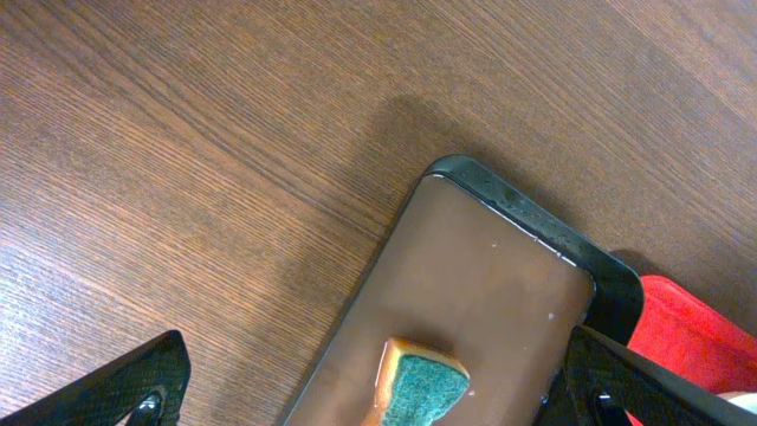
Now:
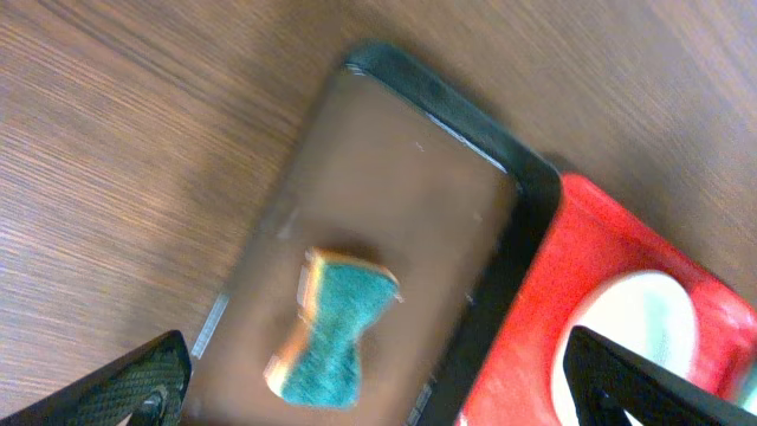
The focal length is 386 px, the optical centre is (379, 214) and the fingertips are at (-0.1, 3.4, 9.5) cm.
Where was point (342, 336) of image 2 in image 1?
out of view
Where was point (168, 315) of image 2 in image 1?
[257, 392]
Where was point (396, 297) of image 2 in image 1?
[469, 393]
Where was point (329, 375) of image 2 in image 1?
out of view
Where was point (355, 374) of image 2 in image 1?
out of view
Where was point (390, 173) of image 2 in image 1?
[467, 269]
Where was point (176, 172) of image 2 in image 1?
[277, 261]
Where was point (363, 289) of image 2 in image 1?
[437, 382]
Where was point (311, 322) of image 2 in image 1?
[385, 413]
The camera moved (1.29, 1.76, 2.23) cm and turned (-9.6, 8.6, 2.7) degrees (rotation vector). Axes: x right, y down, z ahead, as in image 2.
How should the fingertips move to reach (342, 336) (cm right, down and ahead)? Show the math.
Same point in image 1: out of view, so can't triangulate
Depth by eye ≈ 23.8 cm
Right of the camera = (x - centre x) * depth / focal length = (342 - 379) * 23.8 / 386 = -2.3 cm
Down from the camera = (y - centre y) * depth / focal length = (336 - 214) * 23.8 / 386 = 7.5 cm
From the fingertips = (right, down, depth) - fingertips = (-2.3, 7.5, 23.8) - (-0.1, 3.4, 9.5) = (-2.2, 4.1, 14.3) cm
Between the fingers? no
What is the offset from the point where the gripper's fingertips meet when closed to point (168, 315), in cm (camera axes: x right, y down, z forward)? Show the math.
Same point in image 1: (257, 392)
Lens distortion: small
With the camera's turn undone = (257, 392) rotated by (9.6, -8.6, -2.7) degrees = (207, 333)
Disparity in x = 207 - 168 = 39 px
Pixels from centre = 207 - 379 = -172 px
Depth = (focal length * move right - pixels from centre * move ahead) / disparity = (386 * 1.29 - (-172) * 2.23) / 39 = (497.94 - (-383.56)) / 39 = 881.5 / 39 = 22.6 cm
Right of the camera ≈ -12.5 cm
Down from the camera ≈ 6.0 cm
From the fingertips = (right, down, depth) - fingertips = (-12.5, 6.0, 22.6) - (-0.1, 3.4, 9.5) = (-12.4, 2.6, 13.1) cm
Between the fingers? no
